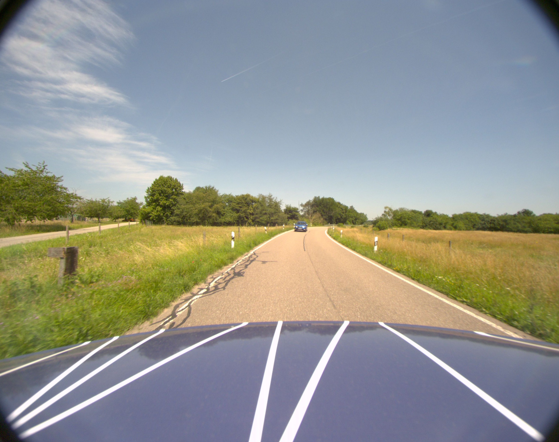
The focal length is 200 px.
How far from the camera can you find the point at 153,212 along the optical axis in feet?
148

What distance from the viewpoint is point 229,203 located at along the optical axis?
5638 centimetres

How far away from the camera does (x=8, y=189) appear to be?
61.1 ft

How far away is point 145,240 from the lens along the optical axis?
735 inches

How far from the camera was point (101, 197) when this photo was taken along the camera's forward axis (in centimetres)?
4354

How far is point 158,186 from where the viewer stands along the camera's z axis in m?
46.7

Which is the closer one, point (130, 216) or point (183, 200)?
point (183, 200)

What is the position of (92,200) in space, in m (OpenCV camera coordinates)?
(-41.81, -4.96, 43.73)

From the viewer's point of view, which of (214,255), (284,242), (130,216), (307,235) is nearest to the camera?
(214,255)

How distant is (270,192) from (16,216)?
172ft

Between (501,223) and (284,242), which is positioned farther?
(501,223)

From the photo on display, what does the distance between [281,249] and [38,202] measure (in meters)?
28.6

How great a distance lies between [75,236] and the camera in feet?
59.5

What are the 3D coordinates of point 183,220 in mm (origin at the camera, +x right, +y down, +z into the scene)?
(-24120, -712, 48740)

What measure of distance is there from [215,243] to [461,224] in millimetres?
102387

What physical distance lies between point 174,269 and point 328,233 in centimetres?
2484

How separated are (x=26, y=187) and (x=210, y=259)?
95.6ft

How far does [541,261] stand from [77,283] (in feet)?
86.4

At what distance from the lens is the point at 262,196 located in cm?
6255

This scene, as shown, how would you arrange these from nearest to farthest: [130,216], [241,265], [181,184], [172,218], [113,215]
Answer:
[241,265], [172,218], [181,184], [113,215], [130,216]

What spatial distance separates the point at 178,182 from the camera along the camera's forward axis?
5048 centimetres

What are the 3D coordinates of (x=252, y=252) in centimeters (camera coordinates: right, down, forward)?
(-154, 159, 1077)

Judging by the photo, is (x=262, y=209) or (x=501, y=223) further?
(x=501, y=223)
